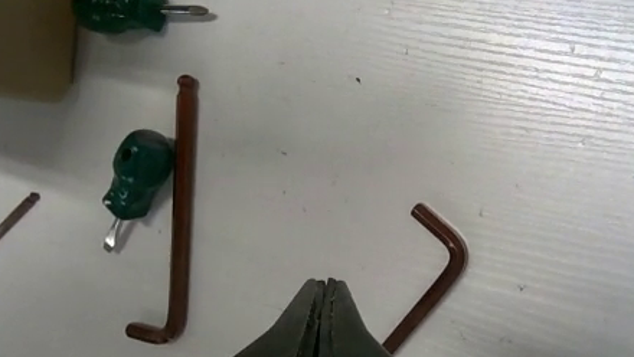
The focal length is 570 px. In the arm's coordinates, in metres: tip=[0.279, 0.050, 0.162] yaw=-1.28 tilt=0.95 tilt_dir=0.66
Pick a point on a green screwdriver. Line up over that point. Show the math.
Green screwdriver: pixel (143, 160)
Going straight down, the gripper lands at: (472, 256)
Gap right in the picture ≈ -0.197 m
Gap up in the picture ≈ 0.053 m
Picture right, in the arm's axes = (cos(yaw), sin(yaw)) = (cos(-1.28), sin(-1.28)) = (0.287, -0.958)
Picture up, in the arm's axes = (-sin(yaw), cos(yaw)) = (0.958, 0.287)
Move = gap right × picture right + gap up × picture up = -0.197 × (0.287, -0.958) + 0.053 × (0.958, 0.287) = (-0.006, 0.204) m
Target = tip + move = (0.279, 0.050) + (-0.006, 0.204) = (0.273, 0.254) m
Length of the move = √((-0.006)² + 0.204²) = 0.204 m
Lined up already (within 0.02 m)? 0.204 ≥ 0.02, so no
